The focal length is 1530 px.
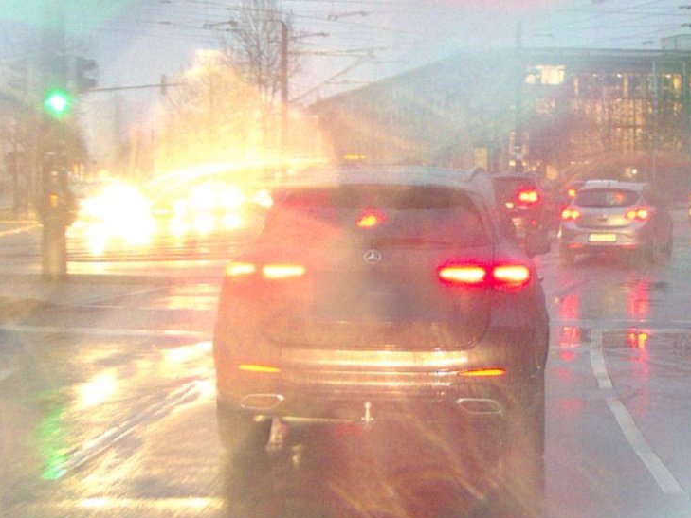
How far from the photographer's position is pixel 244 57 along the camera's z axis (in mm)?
7774

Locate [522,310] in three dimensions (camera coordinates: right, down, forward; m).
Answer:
(0.88, 0.24, 7.61)

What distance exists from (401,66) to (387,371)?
146cm

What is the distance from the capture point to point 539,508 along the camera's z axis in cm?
747

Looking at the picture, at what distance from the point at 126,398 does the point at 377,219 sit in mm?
1491

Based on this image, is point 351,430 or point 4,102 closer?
point 351,430

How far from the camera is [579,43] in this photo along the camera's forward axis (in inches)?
300

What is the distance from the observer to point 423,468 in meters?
7.59

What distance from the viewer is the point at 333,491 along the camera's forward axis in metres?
7.64

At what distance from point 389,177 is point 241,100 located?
82cm

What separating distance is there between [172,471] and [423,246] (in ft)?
5.33

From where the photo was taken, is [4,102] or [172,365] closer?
[172,365]

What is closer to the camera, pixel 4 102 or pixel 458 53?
pixel 458 53

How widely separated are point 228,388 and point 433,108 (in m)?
1.69

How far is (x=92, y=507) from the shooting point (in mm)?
7294

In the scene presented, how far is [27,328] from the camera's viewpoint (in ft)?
52.2

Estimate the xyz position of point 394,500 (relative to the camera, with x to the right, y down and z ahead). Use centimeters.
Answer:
(25, 114, 763)

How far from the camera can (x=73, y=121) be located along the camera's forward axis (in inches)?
890

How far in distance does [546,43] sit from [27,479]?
3348 millimetres

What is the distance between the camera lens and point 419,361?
765 centimetres

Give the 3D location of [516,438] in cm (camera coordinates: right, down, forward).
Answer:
(83, 84, 748)
